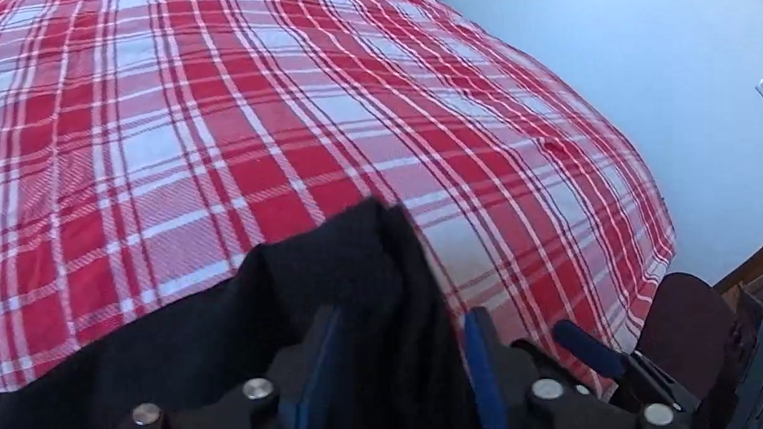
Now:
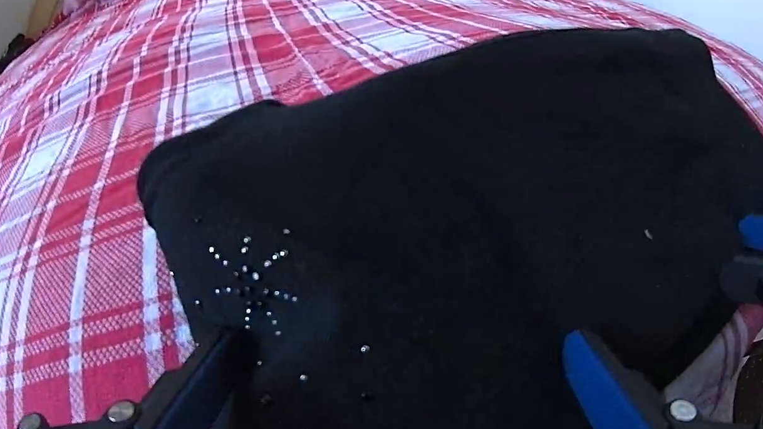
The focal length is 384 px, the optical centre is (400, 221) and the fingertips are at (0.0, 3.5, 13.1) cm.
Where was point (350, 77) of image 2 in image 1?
[80, 229]
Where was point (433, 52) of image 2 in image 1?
[173, 195]
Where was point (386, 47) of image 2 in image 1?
[133, 164]
